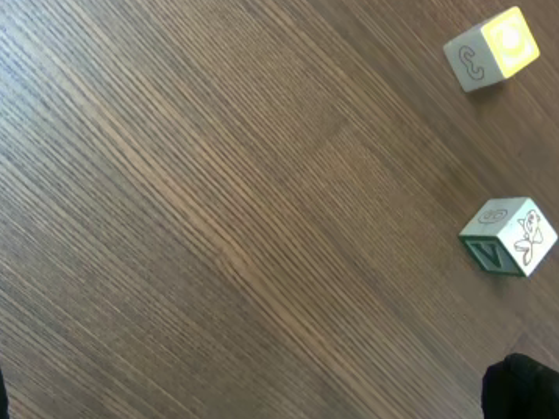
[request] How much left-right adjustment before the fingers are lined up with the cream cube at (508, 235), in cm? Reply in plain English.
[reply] I need to move sideways to line up with the cream cube at (508, 235), and the move is 13.0 cm to the right.
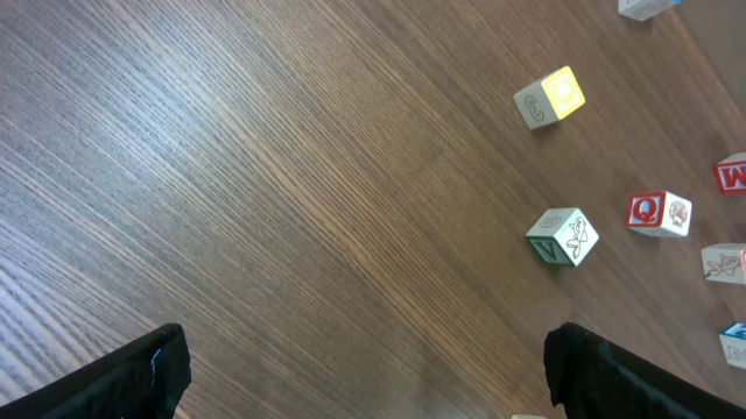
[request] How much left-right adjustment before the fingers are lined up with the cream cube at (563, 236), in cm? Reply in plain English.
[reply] I need to move sideways to line up with the cream cube at (563, 236), and the move is 13.1 cm to the right.
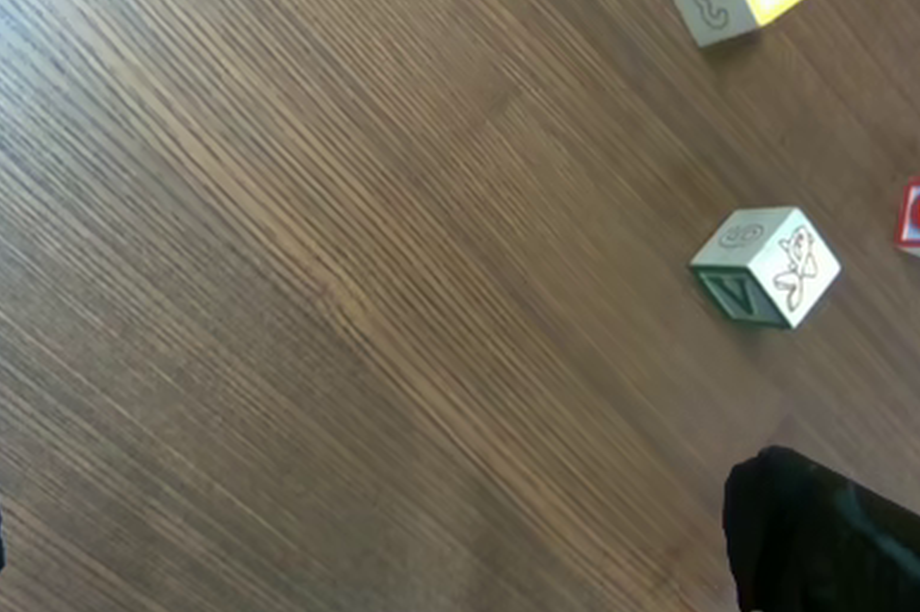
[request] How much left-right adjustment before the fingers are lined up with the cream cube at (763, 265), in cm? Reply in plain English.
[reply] I need to move sideways to line up with the cream cube at (763, 265), and the move is 13.0 cm to the right.
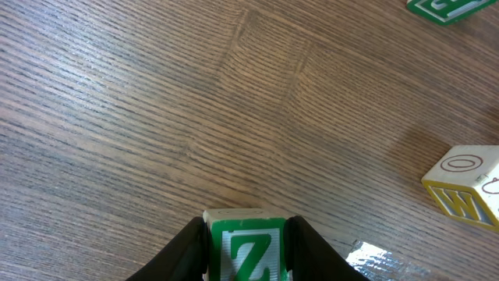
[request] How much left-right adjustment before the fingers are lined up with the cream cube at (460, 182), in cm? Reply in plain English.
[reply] I need to move sideways to line up with the cream cube at (460, 182), and the move is 10.4 cm to the right.
